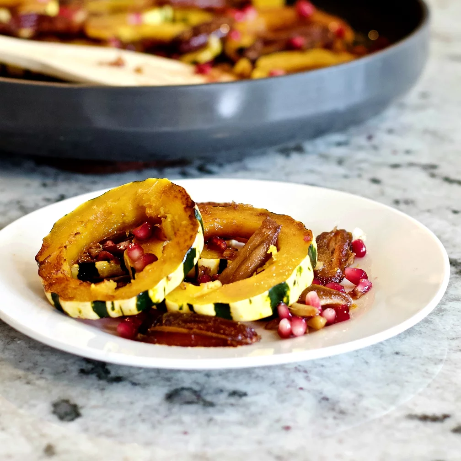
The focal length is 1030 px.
Question: Looking at this photo, what's the depth of the caramelized date piece located at (x=197, y=331)? Answer in centimeters.
Answer: 36.6cm

Question: Looking at this photo, what's the depth of the delicata squash ring located at (x=109, y=224)? Answer in centimeters.
Answer: 41.7cm

Question: Compute the norm of the vector from the caramelized date piece located at (x=197, y=331) to the delicata squash ring located at (x=109, y=224). Answer in centimeters.
Answer: 7.5cm

Question: Length of the delicata squash ring located at (x=109, y=224) (longest side)? Answer in centimeters.
Answer: 6.6cm

